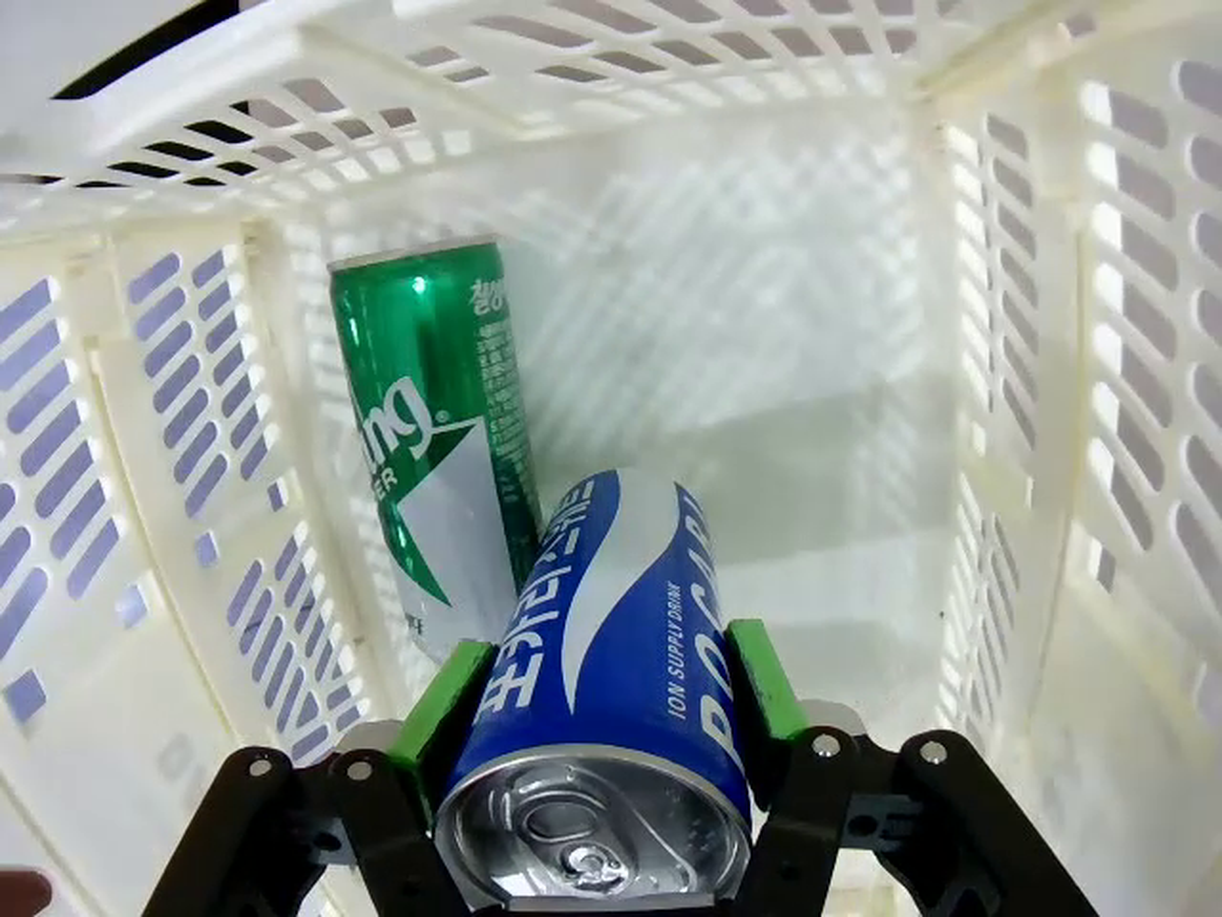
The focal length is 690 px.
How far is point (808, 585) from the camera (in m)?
0.24
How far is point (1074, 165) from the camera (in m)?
0.10
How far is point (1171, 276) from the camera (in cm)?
8.0
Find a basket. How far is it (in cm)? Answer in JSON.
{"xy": [863, 268], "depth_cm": 19.9}
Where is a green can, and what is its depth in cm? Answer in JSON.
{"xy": [422, 314], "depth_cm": 17.2}
